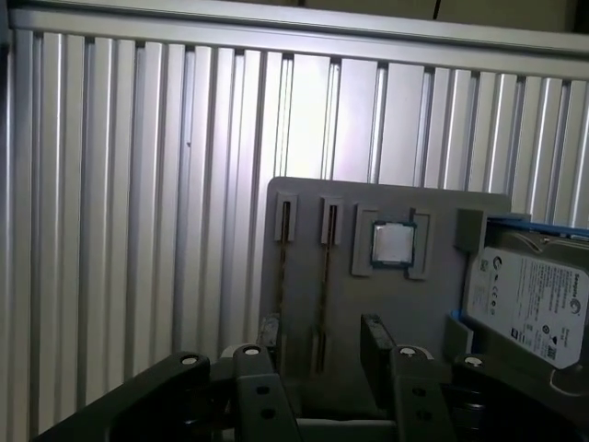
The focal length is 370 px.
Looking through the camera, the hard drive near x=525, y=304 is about 23.1 centimeters away.
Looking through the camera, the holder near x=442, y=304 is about 30.7 centimeters away.
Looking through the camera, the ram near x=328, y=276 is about 29.8 centimeters away.
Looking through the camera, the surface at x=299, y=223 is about 29.5 centimeters away.
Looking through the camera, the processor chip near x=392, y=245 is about 29.1 centimeters away.
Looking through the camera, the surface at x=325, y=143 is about 30.1 centimeters away.
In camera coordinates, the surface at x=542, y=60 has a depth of 30.1 centimeters.
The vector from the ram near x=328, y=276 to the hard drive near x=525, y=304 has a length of 13.8 centimeters.
